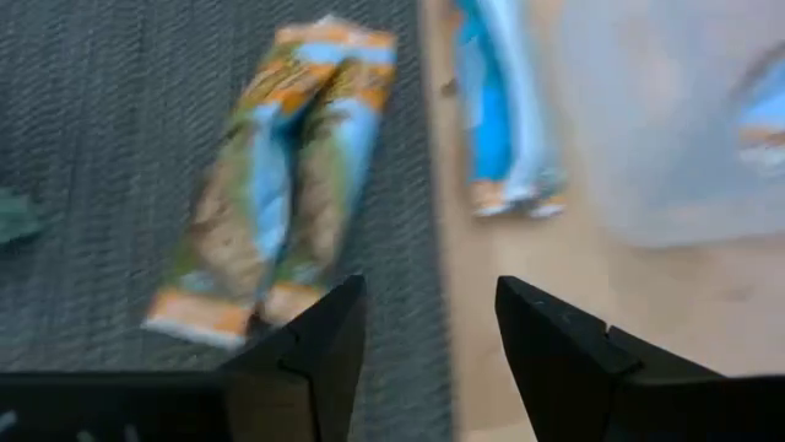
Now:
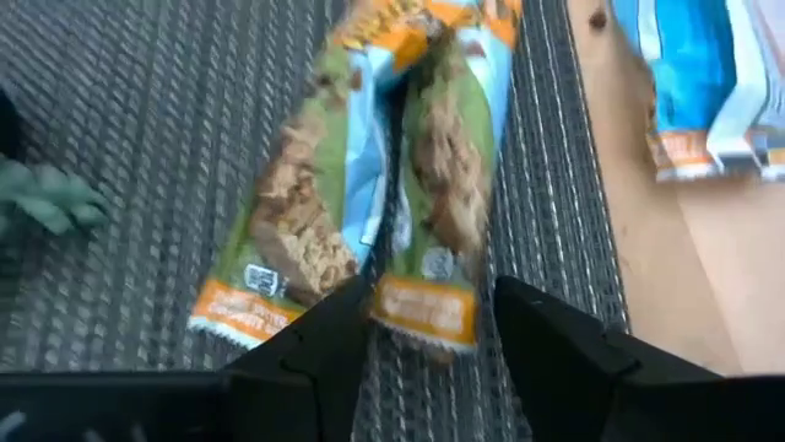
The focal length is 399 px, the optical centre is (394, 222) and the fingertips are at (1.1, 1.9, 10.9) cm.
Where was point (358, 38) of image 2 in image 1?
[260, 93]
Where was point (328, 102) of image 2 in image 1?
[238, 146]
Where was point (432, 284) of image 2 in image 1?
[301, 287]
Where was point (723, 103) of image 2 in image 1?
[514, 162]
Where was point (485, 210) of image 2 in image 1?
[341, 234]
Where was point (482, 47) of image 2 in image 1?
[351, 112]
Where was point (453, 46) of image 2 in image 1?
[328, 107]
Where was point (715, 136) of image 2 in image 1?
[511, 184]
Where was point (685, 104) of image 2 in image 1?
[491, 161]
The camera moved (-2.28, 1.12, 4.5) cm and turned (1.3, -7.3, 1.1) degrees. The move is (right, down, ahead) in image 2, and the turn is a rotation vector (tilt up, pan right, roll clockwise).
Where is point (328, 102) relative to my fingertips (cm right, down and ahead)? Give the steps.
Same point in image 1: (238, 146)
Lens distortion: small
Corrected for the turn = (238, 146) rotated by (-1.3, 7.3, -1.1) degrees = (293, 161)
Shift in y = 161 - 102 = 59 px
Pixels from centre = 161 - 222 = -61 px
Depth = (focal length * move down - pixels from centre * move ahead) / shift = (399 * 1.12 - (-61) * 4.5) / 59 = (446.88 - (-274.5)) / 59 = 721.38 / 59 = 12.2 cm
Right of the camera = (x - centre x) * depth / focal length = (328 - 394) * 12.2 / 399 = -2.0 cm
Down from the camera = (y - centre y) * depth / focal length = (102 - 222) * 12.2 / 399 = -3.7 cm
From the fingertips = (right, down, depth) - fingertips = (-2.0, -3.7, 12.2) - (1.1, 1.9, 10.9) = (-3.1, -5.6, 1.3) cm
Between the fingers? no
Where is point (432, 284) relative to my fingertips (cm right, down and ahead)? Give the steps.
Same point in image 1: (301, 287)
Lens distortion: small
Corrected for the turn = (301, 287) rotated by (-1.3, 7.3, -1.1) degrees = (354, 296)
Shift in x = 354 - 432 = -78 px
Pixels from centre = 354 - 394 = -40 px
Depth = (focal length * move right - pixels from centre * move ahead) / shift = (399 * (-2.28) - (-40) * 4.5) / (-78) = (-909.72 - (-180)) / (-78) = -729.72 / (-78) = 9.4 cm
Right of the camera = (x - centre x) * depth / focal length = (432 - 394) * 9.4 / 399 = 0.9 cm
Down from the camera = (y - centre y) * depth / focal length = (284 - 222) * 9.4 / 399 = 1.5 cm
From the fingertips = (right, down, depth) - fingertips = (0.9, 1.5, 9.4) - (1.1, 1.9, 10.9) = (-0.2, -0.4, -1.5) cm
Between the fingers? yes
